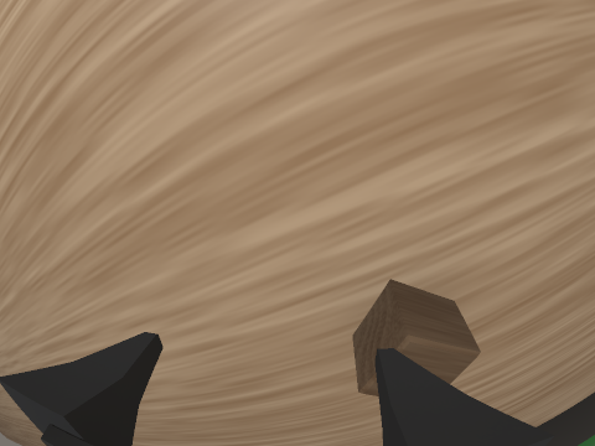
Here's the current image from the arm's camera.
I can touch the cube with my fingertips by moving 4.7 cm right, 0.5 cm up and 0.3 cm forward.
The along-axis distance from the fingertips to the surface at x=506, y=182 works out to 3.2 cm.
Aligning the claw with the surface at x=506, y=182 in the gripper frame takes 8.6 cm right and 4.7 cm up.
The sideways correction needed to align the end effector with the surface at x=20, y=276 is 16.6 cm left.
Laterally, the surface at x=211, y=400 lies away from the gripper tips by 4.8 cm left.
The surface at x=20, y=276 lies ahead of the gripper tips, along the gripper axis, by 3.1 cm.
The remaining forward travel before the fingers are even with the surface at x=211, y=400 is 3.6 cm.
